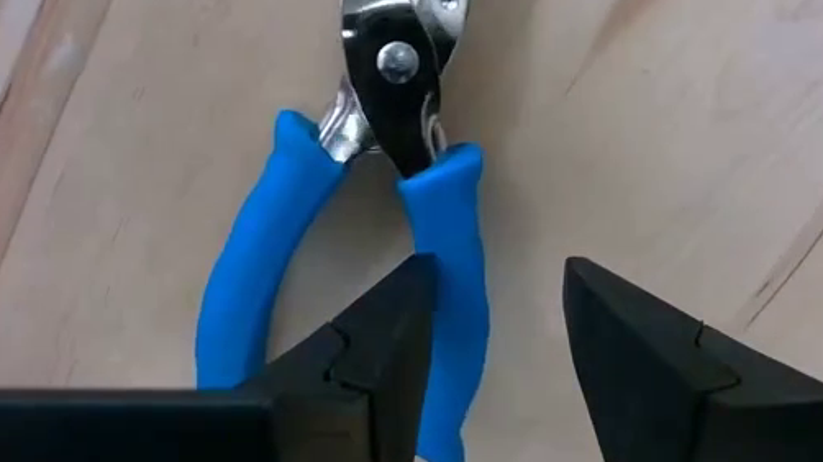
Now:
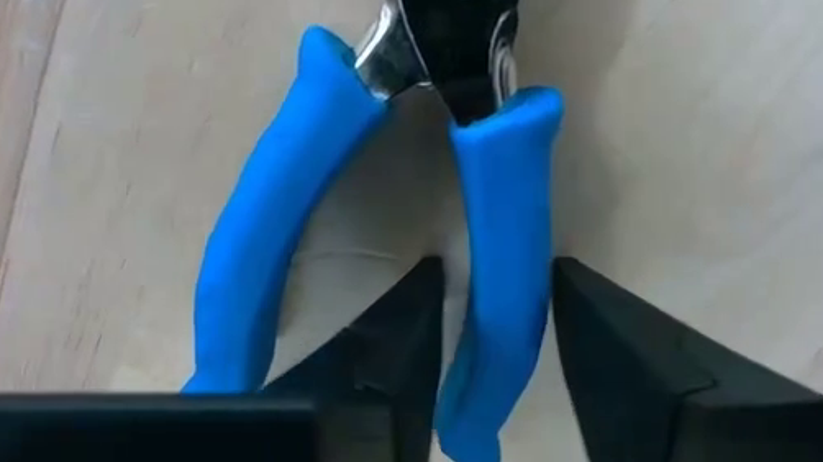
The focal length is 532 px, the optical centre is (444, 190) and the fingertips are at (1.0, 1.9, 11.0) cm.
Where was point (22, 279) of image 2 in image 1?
[8, 309]
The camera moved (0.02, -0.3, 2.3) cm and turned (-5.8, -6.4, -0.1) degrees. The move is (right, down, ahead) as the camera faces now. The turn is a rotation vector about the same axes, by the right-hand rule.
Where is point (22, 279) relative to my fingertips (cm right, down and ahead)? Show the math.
Same point in image 1: (8, 309)
Lens distortion: small
Corrected for the turn = (8, 309) rotated by (5.8, 6.4, 0.1) degrees = (105, 246)
Shift in x = 105 − 22 = 83 px
Pixels from centre = 105 − 444 = -339 px
Depth = (focal length × move right − pixels from centre × move ahead) / shift = (532 × 0.02 − (-339) × 2.3) / 83 = (10.64 − (-779.7)) / 83 = 790.34 / 83 = 9.5 cm
Right of the camera = (x − centre x) × depth / focal length = (22 − 444) × 9.5 / 532 = -7.5 cm
Down from the camera = (y − centre y) × depth / focal length = (279 − 190) × 9.5 / 532 = 1.6 cm
From the fingertips = (right, down, depth) − fingertips = (-7.5, 1.6, 9.5) − (1.0, 1.9, 11.0) = (-8.5, -0.3, -1.5) cm
Is that point where the fingertips would close? no
